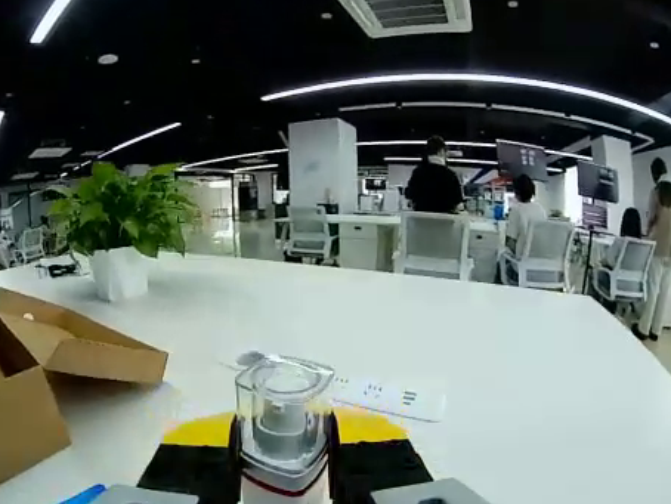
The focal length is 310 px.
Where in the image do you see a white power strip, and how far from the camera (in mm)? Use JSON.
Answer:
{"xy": [385, 398], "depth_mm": 313}

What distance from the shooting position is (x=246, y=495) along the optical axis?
0.086 metres

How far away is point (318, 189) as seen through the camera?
5653 millimetres

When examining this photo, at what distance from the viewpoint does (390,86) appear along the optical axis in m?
4.208

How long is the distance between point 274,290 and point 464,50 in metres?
3.358

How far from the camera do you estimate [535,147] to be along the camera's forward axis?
98.45 inches

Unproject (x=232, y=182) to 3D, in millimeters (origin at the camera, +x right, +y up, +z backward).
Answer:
(-1824, 1289, -5331)

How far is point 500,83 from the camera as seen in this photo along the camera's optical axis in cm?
353.4

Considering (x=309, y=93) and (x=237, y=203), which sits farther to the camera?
(x=237, y=203)

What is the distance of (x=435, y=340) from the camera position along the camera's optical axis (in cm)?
45.9

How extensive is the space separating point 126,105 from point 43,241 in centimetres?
303.4

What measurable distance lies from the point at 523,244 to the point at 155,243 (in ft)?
7.439

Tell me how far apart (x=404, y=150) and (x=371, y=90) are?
1.751 meters

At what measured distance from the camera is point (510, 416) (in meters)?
0.262

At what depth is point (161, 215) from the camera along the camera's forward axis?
0.622m

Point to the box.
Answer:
(0, 371)

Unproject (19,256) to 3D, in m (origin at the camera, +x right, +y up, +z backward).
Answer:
(-5.210, 0.068, -3.180)

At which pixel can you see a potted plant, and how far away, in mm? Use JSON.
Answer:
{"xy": [120, 223], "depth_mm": 532}

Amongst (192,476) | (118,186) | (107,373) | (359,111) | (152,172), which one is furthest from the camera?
(359,111)

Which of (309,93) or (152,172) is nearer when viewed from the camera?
(152,172)
